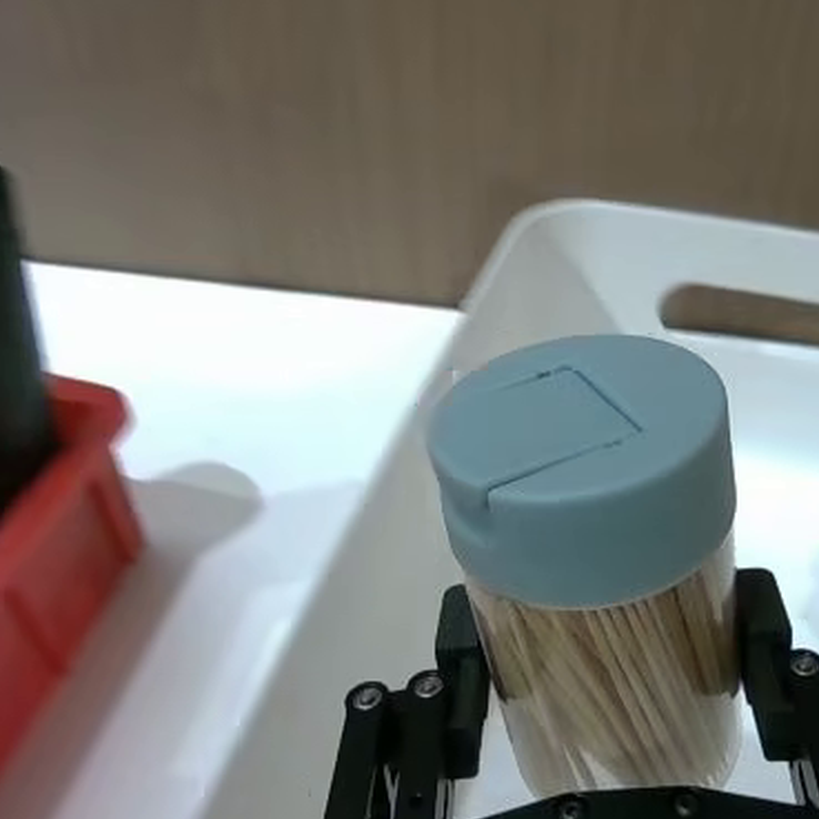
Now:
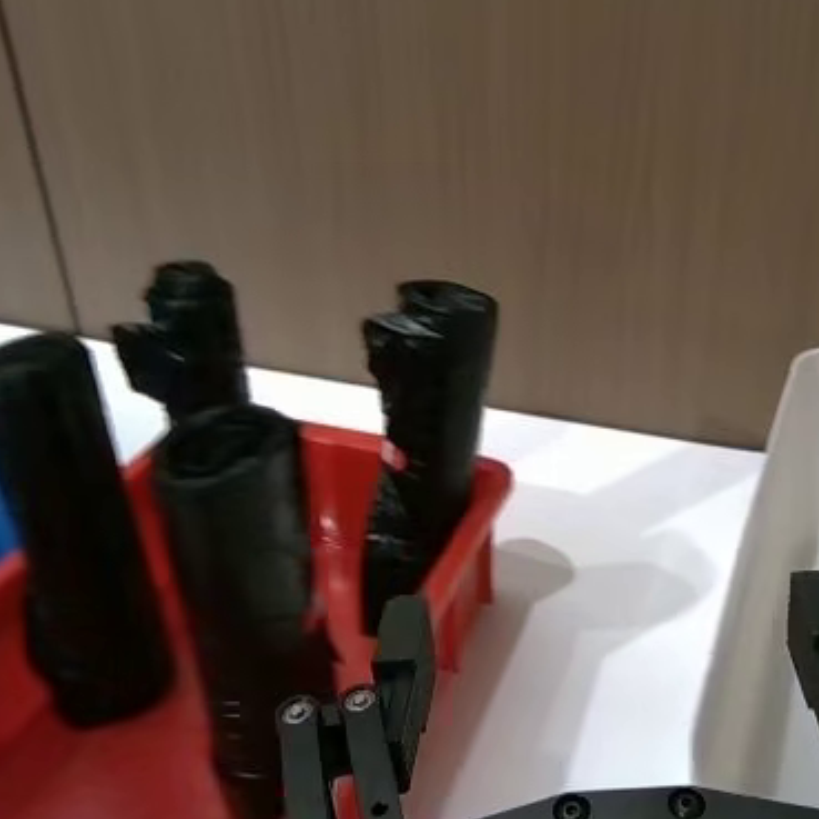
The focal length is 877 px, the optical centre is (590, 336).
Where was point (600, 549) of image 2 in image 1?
[303, 467]
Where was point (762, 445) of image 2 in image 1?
hidden
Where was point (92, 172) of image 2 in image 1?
out of view
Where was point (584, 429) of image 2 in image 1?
[314, 299]
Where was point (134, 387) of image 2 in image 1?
out of view
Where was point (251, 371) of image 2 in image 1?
out of view
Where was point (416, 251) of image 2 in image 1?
[47, 79]
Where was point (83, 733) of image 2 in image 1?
out of view
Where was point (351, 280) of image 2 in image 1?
out of view
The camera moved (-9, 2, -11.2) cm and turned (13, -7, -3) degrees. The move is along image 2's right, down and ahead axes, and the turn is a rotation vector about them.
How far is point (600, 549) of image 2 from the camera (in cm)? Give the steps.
Same point in image 1: (303, 467)
Lens distortion: small
Without the rotation = (303, 467) rotated by (-13, 7, 3) degrees = (393, 660)
Parallax in x = 393 - 600 = -207 px
Pixels from centre = 393 - 590 = -197 px
Depth = (focal length * move right - pixels from centre * move ahead) / parallax = (877 * (-9) - (-197) * (-11.2)) / (-207) = (-7893 - 2206.4) / (-207) = -10099.4 / (-207) = 48.8 cm
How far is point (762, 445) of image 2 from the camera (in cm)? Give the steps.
Same point in image 1: hidden, so can't triangulate
Depth ≈ 58.2 cm
